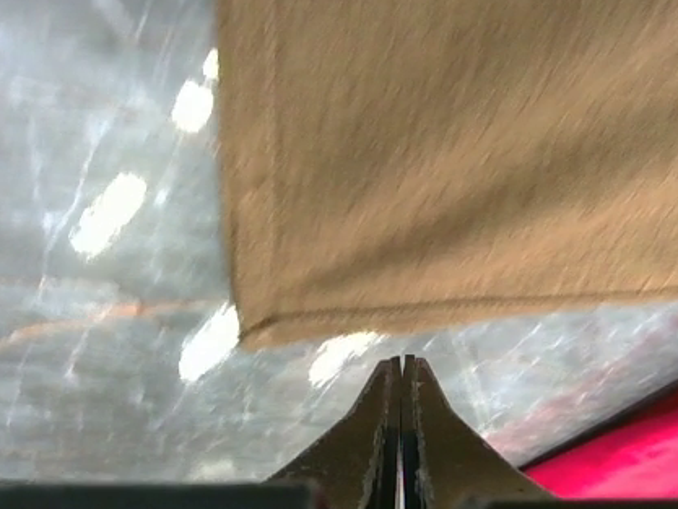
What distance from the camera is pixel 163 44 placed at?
0.132 meters

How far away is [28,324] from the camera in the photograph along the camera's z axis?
190 mm

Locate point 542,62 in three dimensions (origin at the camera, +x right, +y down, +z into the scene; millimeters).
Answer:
(47, -45, 146)

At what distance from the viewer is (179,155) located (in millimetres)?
153

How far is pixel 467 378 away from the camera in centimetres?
26.1

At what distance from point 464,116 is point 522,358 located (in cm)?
13.6

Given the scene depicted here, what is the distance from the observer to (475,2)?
13.3 cm

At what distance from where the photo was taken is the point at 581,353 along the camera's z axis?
0.264 m

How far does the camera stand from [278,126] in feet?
0.491

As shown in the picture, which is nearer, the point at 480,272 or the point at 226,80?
the point at 226,80

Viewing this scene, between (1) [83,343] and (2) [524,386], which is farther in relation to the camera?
(2) [524,386]

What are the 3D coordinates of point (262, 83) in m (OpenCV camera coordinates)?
(-0.016, -0.036, 0.141)

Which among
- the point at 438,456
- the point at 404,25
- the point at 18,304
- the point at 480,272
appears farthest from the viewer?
the point at 480,272

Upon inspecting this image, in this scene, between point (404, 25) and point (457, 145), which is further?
point (457, 145)

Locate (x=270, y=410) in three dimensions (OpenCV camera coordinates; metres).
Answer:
(-0.027, 0.062, 0.254)

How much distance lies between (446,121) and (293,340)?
9.8 centimetres

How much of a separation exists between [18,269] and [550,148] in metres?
0.142

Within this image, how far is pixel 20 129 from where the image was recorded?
0.465 ft

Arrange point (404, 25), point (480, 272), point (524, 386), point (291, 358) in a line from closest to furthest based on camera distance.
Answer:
point (404, 25) → point (480, 272) → point (291, 358) → point (524, 386)

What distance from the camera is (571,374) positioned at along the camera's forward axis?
278 millimetres

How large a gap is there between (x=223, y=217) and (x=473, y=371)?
136mm

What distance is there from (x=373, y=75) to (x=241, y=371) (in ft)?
0.409

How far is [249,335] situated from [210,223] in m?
0.054
